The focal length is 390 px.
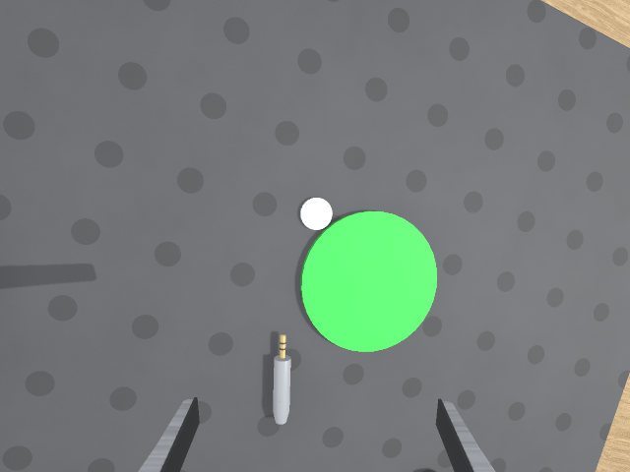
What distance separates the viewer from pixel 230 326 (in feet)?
0.746

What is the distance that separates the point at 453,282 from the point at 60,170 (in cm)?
23.5

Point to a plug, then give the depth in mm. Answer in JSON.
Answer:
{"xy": [282, 383], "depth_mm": 227}

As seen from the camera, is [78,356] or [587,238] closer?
[78,356]

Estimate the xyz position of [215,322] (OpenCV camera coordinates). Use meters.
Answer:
(-0.057, 0.049, 0.225)

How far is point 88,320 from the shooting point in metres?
0.211

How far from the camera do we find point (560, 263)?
0.894 ft

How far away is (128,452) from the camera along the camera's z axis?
222 mm

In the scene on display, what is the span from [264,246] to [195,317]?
5.5 centimetres

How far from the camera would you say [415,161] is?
0.794 ft

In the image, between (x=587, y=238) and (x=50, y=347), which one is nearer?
(x=50, y=347)

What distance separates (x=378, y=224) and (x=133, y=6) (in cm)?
17.4

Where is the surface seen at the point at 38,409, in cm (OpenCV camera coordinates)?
(-14.7, 9.2, 21.0)

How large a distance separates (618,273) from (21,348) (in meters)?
0.381

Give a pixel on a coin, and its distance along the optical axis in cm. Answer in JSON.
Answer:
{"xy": [316, 213], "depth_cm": 23.0}

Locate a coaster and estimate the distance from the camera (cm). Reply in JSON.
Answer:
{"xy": [368, 280], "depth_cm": 23.9}

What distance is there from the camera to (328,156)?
23.0 cm

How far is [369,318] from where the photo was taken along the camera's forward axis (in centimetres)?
24.1

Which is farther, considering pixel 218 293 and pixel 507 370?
pixel 507 370

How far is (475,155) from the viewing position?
0.821 ft
